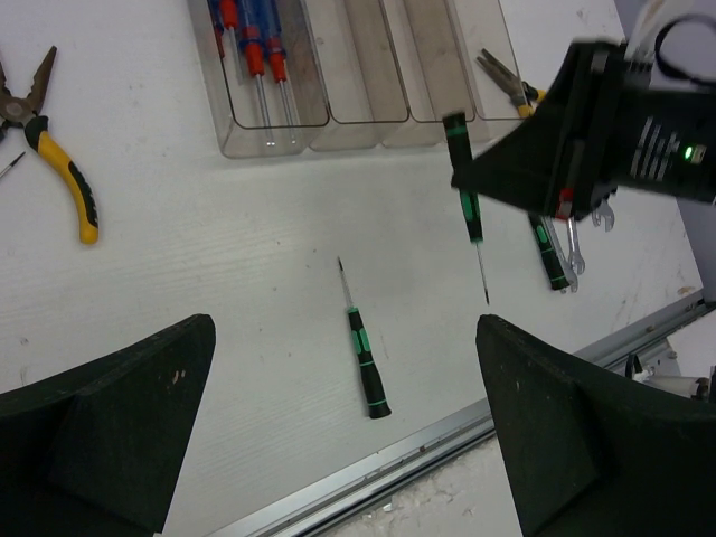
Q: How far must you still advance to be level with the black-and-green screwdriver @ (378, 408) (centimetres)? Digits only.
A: 6.5
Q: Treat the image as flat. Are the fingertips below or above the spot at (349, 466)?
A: above
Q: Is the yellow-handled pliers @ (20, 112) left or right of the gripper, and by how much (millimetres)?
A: left by 225
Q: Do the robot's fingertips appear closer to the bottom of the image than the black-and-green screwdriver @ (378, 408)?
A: no
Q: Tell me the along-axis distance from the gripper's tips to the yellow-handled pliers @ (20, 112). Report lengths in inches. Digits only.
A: 7.4
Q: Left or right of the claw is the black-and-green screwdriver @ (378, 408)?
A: right
